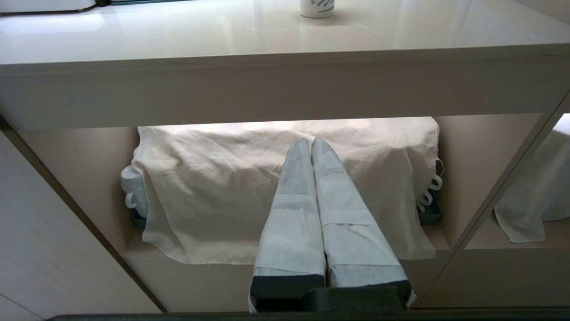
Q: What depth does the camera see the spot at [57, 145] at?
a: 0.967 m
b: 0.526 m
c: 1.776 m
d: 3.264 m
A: b
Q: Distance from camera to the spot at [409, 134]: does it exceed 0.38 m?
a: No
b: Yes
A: b
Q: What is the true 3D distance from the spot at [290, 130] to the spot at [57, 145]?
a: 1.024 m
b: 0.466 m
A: b
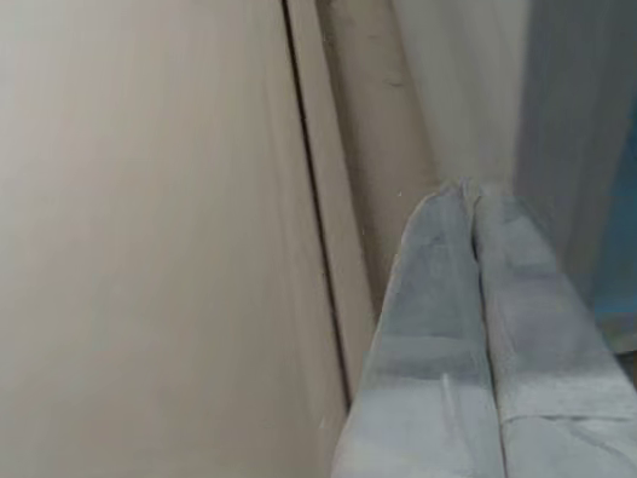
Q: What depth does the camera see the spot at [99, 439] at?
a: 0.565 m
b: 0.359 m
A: b
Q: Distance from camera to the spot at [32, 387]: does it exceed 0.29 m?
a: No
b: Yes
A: b
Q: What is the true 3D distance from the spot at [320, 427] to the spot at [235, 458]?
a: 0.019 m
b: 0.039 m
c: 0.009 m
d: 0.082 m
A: b
